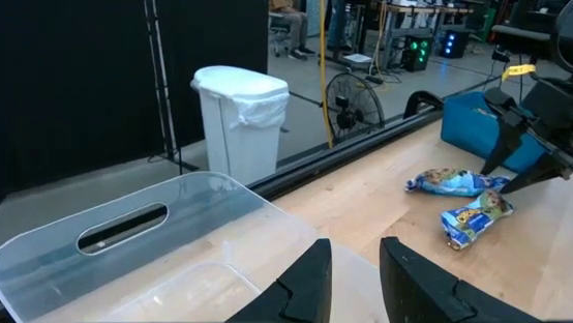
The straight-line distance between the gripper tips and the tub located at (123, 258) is 0.209 m.
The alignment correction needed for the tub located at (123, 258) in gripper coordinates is 0.157 m left and 0.076 m down.
